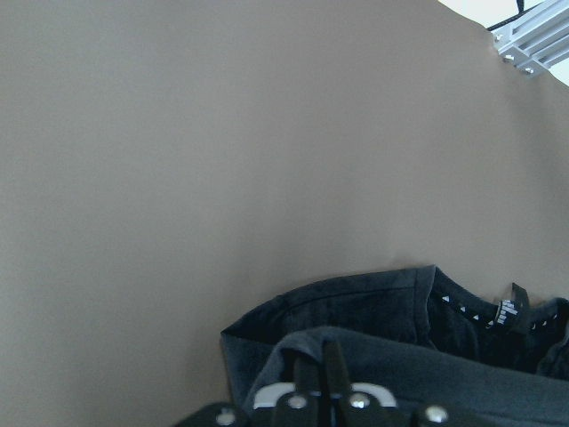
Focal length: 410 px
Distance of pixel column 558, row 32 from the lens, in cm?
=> 42 cm
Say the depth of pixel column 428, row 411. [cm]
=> 11 cm
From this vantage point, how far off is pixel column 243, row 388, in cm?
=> 26 cm
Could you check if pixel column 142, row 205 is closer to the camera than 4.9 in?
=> no
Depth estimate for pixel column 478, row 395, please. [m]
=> 0.21 m
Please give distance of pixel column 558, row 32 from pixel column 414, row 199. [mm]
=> 246 mm
